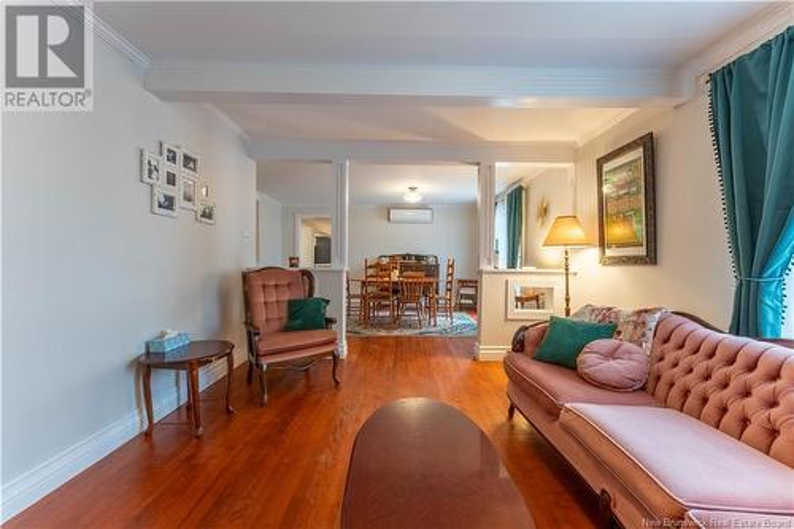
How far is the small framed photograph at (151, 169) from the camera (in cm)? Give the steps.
Endpoints: (147, 150), (147, 184)
Physical span ~ 22.3 cm
Span in pixels = 184 - 150 = 34 px
Focal length ~ 390 px
Depth = focal length * physical span / span in pixels = 390 * 22.3 / 34 = 255.8 cm
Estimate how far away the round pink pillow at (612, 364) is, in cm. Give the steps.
Endpoints: (576, 364), (648, 364)
Physical span ~ 38.7 cm
Span in pixels = 648 - 576 = 72 px
Depth = focal length * physical span / span in pixels = 390 * 38.7 / 72 = 209.6 cm
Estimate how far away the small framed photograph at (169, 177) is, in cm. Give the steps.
Endpoints: (169, 166), (169, 189)
Physical span ~ 16.0 cm
Span in pixels = 189 - 166 = 23 px
Depth = focal length * physical span / span in pixels = 390 * 16.0 / 23 = 271.3 cm
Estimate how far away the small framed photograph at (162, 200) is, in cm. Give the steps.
Endpoints: (164, 186), (164, 215)
Physical span ~ 19.9 cm
Span in pixels = 215 - 186 = 29 px
Depth = focal length * physical span / span in pixels = 390 * 19.9 / 29 = 267.6 cm
